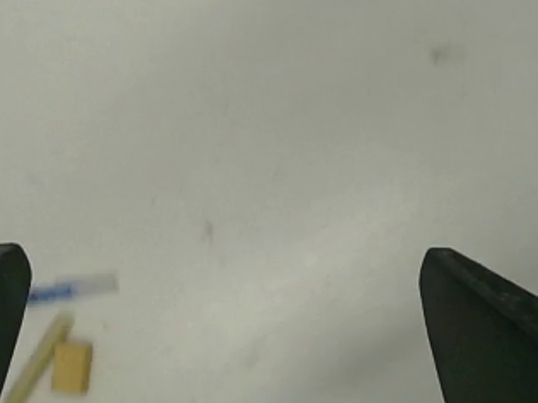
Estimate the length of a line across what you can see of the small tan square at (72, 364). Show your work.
Real span ≈ 3.4 cm
Endpoints: (69, 393), (75, 341)
Span in pixels = √((75 − 69)² + (393 − 341)²) = 52 px
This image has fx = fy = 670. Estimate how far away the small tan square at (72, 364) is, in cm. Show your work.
Depth = focal length × real span ÷ span in pixels = 670 × 3.4 ÷ 52 = 43.8 cm
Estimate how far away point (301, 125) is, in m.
0.45
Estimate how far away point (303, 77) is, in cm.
45.3
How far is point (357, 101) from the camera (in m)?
0.44
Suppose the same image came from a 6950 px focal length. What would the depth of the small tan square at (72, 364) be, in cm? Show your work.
Depth = focal length × real span ÷ span in pixels = 6950 × 3.4 ÷ 52 = 454.4 cm
